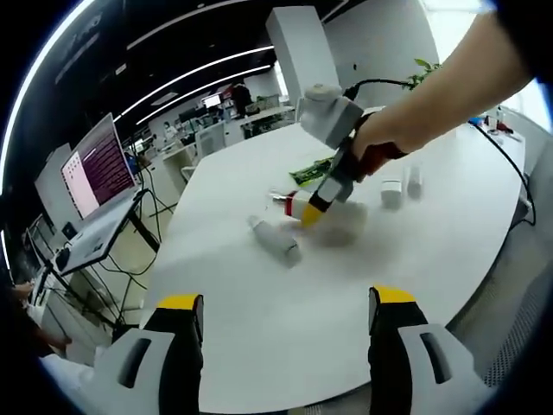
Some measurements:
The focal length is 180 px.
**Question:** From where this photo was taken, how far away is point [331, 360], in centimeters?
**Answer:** I'd estimate 13.6 cm.

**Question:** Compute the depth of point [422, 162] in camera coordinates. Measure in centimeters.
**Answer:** It's 36.8 cm away.

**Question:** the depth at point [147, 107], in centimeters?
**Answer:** Looks like 379.6 cm.

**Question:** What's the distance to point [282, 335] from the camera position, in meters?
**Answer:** That's 0.176 m.

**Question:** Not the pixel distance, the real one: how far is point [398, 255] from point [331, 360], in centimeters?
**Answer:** About 16.1 cm.

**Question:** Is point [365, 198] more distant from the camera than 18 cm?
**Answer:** yes

